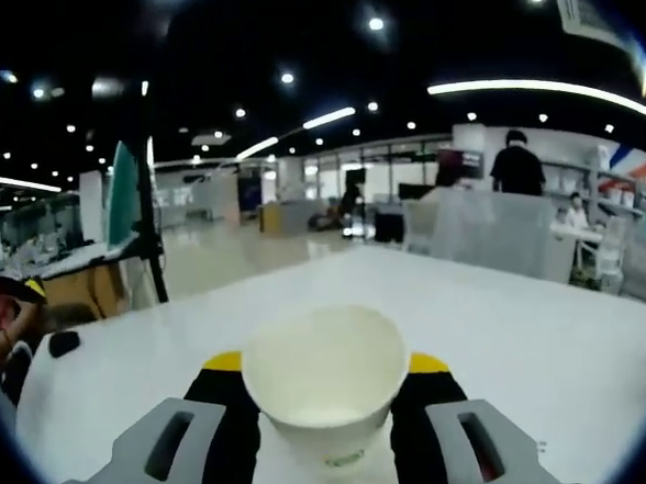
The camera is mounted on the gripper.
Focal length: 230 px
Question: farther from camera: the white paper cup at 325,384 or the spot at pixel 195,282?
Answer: That's the spot at pixel 195,282.

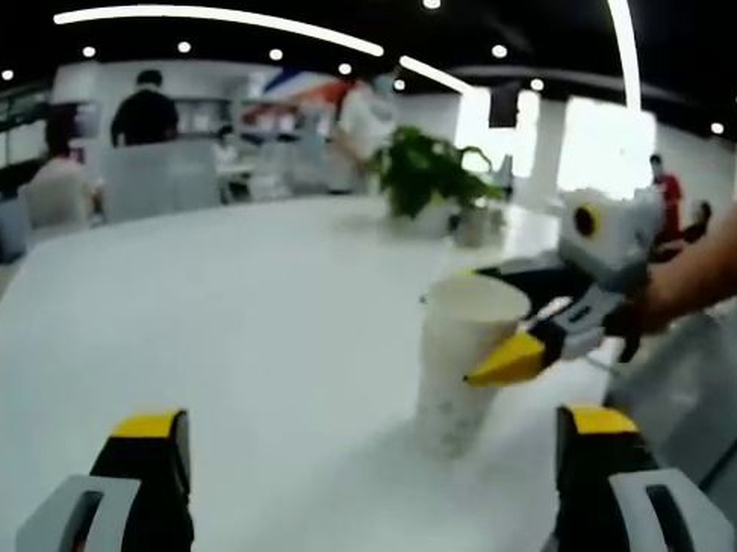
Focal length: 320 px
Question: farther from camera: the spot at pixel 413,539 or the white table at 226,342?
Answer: That's the white table at 226,342.

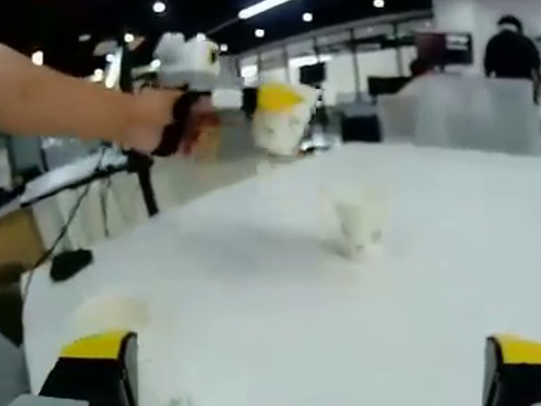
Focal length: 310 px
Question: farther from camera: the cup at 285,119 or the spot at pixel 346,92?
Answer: That's the spot at pixel 346,92.

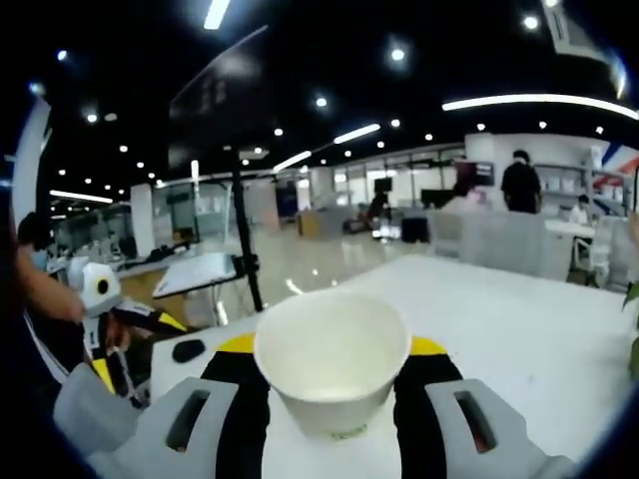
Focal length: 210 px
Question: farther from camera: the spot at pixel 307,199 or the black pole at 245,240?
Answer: That's the spot at pixel 307,199.

